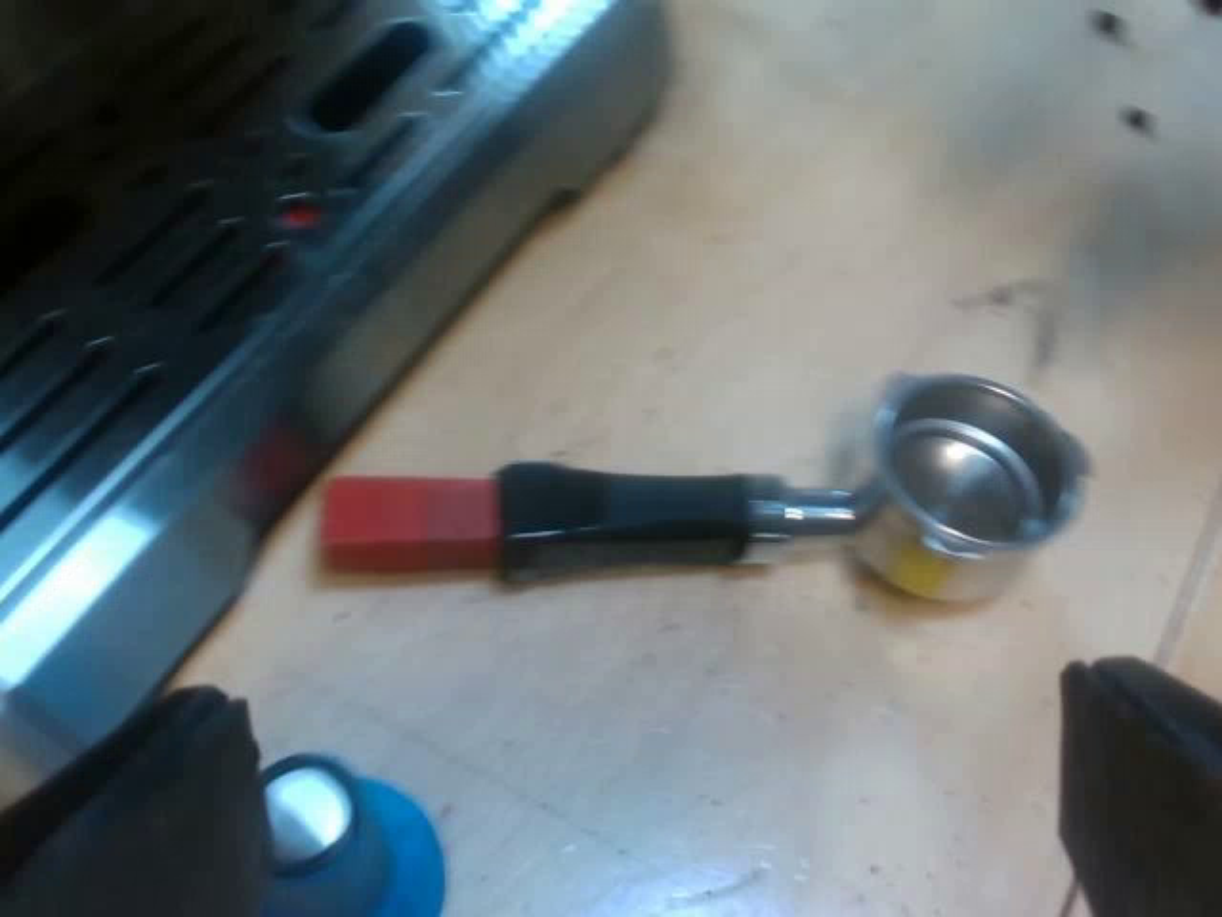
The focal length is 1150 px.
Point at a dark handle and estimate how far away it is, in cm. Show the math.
Location: (569, 520)
Edge pixels: (502, 523), (747, 513)
Span in the image = sqrt((747 - 502)**2 + (523 - 513)**2) = 245 px
Actual span ~ 6.7 cm
Distance from the camera = focal length * actual span / span in the image = 1150 * 6.7 / 245 = 31.4 cm
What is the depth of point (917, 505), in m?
0.329
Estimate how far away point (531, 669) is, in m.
0.315
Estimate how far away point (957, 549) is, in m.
0.302
